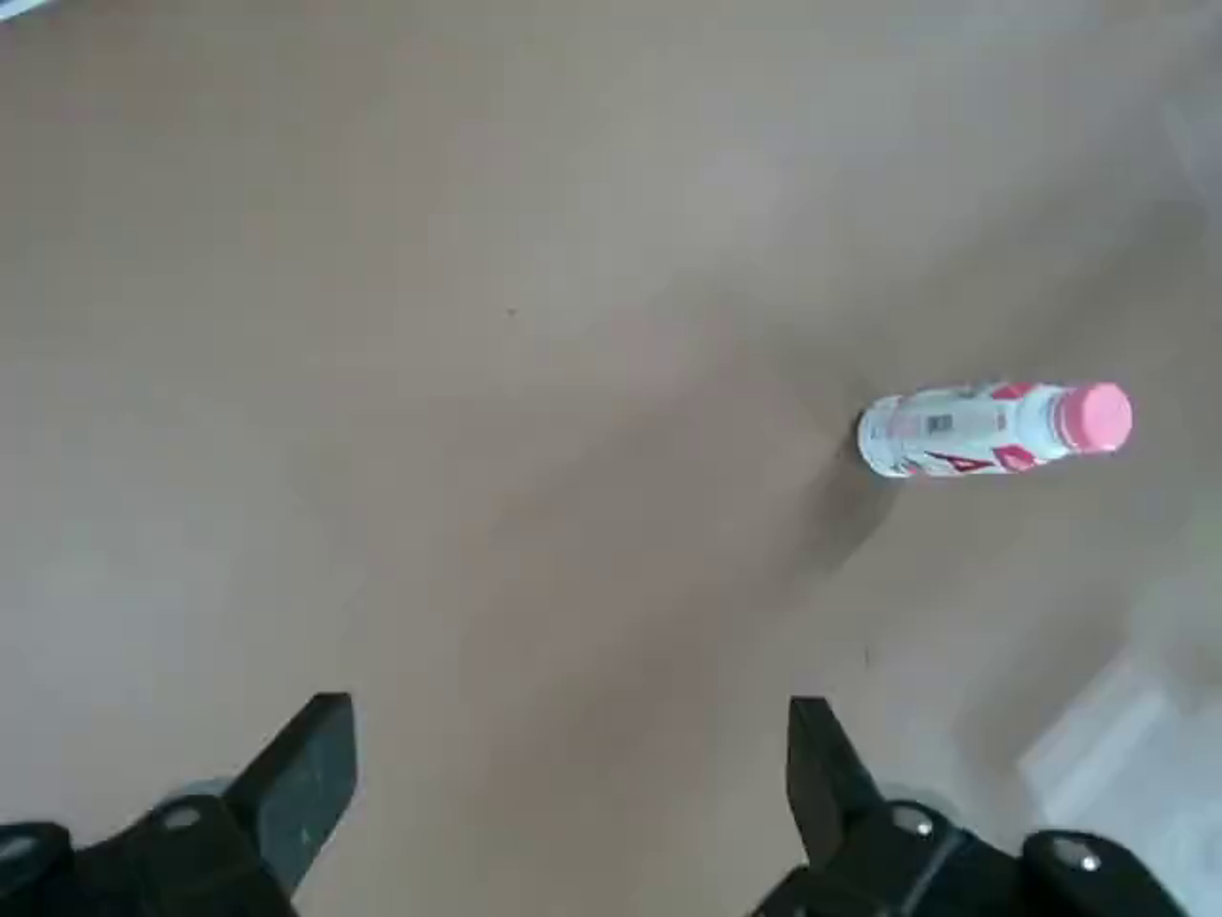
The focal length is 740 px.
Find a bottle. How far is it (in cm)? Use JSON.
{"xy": [974, 430], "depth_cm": 49.2}
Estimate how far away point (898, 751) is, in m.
0.623
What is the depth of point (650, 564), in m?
0.558
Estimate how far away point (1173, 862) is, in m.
0.715
